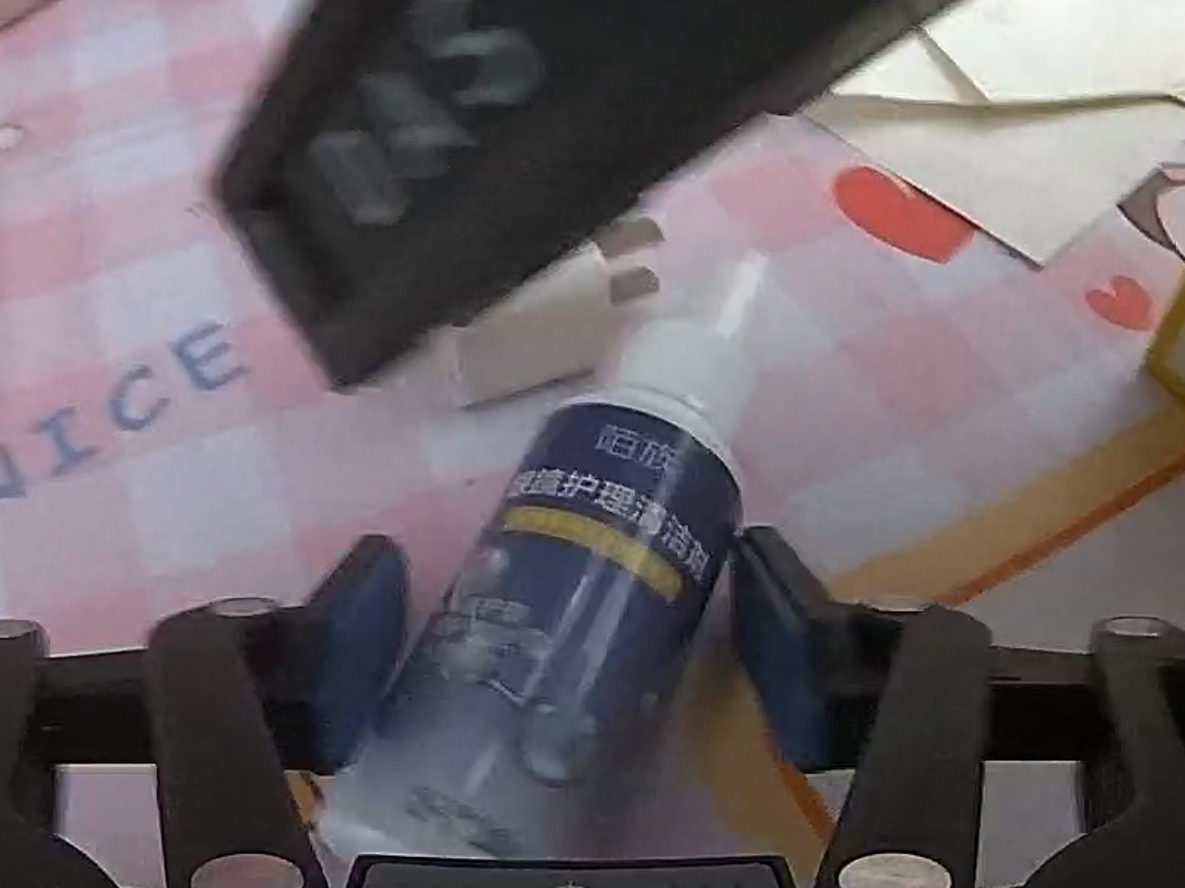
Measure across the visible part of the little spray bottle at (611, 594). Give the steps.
True size ≈ 3.1 cm
Edge pixels: (487, 524), (694, 641)
Size in the image = sqrt((694 - 487)^2 + (641 - 524)^2) = 238 px
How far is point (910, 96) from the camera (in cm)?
25.3
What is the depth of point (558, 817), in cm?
11.4
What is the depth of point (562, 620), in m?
0.129
